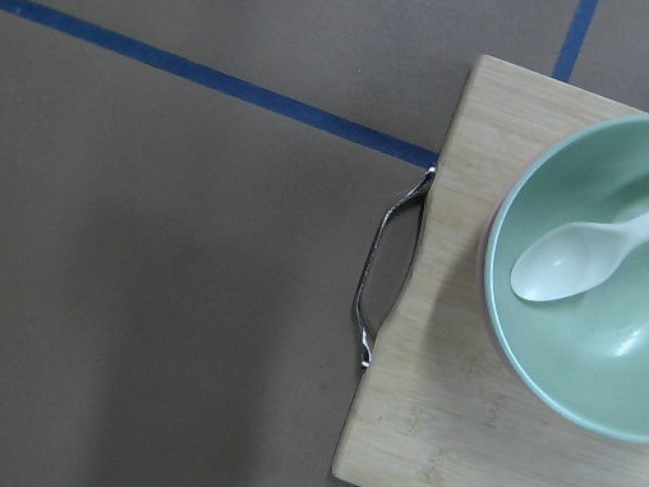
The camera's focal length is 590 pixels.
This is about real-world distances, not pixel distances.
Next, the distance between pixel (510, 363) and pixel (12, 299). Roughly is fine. 260mm.
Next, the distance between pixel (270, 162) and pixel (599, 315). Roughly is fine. 189mm.
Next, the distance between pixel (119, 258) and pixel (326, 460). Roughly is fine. 157mm.
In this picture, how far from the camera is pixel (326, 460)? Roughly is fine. 321mm.
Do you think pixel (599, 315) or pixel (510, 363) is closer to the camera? Pixel (510, 363).
